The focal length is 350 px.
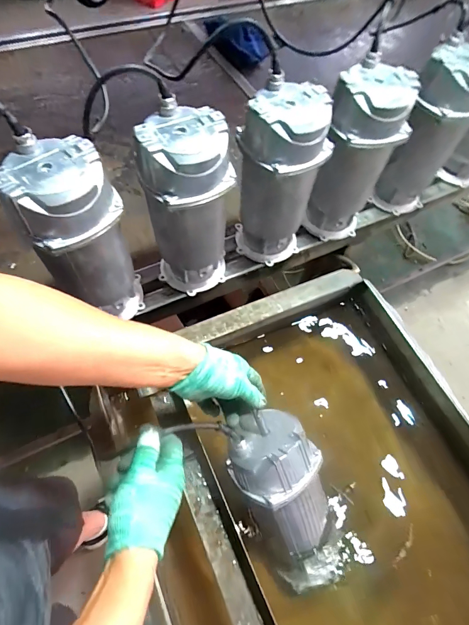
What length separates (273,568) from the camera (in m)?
0.59

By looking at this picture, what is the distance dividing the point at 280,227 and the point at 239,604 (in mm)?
583

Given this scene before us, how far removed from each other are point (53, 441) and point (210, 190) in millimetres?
1038

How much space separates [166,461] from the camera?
1.315 feet

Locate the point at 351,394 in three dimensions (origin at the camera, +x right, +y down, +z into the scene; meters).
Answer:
(0.266, 0.188, 0.799)

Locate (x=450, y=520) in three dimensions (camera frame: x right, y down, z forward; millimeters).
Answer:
(411, 397, 668)

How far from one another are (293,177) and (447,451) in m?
0.60

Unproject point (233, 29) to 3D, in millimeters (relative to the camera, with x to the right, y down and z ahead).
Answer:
(-3, -903, 1124)

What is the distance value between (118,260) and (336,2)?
1408mm

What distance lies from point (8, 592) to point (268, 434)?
341mm

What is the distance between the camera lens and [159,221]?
1.657 feet

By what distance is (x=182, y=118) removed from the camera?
18.40 inches

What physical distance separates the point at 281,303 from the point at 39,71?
1.02 meters

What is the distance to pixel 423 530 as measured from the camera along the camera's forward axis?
674 mm

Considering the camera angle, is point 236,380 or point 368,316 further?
point 368,316

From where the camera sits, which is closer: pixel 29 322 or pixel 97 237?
pixel 29 322

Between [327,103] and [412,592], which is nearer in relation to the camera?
[327,103]

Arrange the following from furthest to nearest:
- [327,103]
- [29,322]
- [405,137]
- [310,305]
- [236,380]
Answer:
[310,305], [405,137], [327,103], [236,380], [29,322]

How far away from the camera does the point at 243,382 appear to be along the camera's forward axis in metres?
0.45

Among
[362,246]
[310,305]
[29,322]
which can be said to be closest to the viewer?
[29,322]

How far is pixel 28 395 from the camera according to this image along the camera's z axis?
1254 millimetres

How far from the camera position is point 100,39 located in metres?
1.17

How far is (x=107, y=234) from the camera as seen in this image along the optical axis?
460 millimetres
